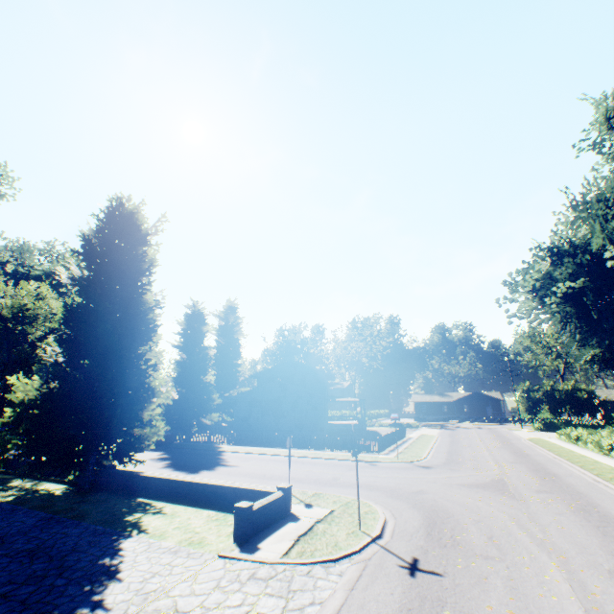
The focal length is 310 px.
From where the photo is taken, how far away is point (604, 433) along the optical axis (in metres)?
32.4

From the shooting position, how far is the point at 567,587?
6.71 metres

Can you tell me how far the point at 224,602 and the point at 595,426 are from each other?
56.2 m

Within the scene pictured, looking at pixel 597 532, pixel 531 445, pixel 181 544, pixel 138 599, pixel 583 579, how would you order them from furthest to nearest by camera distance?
pixel 531 445, pixel 597 532, pixel 181 544, pixel 583 579, pixel 138 599

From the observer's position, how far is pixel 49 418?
548 inches

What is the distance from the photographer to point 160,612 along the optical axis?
19.5 ft

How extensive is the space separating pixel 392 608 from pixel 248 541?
4468 millimetres

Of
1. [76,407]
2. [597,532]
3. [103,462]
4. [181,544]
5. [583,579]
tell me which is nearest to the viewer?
[583,579]

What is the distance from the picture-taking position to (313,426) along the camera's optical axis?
111 feet

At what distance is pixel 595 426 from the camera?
42500 mm

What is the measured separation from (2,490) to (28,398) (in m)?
4.64

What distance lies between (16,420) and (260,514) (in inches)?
448

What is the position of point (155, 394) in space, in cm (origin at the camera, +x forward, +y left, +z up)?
(1564, 770, -447)

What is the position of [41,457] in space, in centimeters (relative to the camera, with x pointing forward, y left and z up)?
(1266, 1094, -619)

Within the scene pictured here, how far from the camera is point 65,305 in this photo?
1503cm

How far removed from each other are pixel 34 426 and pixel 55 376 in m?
2.36

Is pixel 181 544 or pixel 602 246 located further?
pixel 602 246

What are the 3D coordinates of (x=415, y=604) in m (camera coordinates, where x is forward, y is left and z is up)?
(6.14, -2.18, -5.96)

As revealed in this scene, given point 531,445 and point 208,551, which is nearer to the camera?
point 208,551

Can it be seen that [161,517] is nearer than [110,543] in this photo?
No

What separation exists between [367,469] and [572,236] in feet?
66.2

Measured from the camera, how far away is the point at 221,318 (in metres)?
64.2

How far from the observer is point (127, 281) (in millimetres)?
16609
